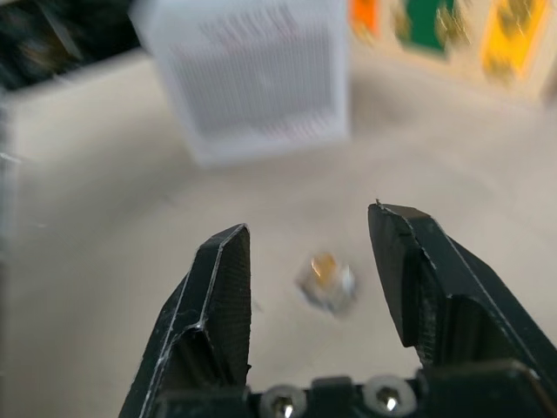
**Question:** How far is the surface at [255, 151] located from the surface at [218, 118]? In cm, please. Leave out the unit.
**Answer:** 4.9

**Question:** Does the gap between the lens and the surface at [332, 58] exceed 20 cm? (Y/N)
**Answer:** Y

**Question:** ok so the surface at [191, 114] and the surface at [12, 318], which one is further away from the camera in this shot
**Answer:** surface at [191, 114]

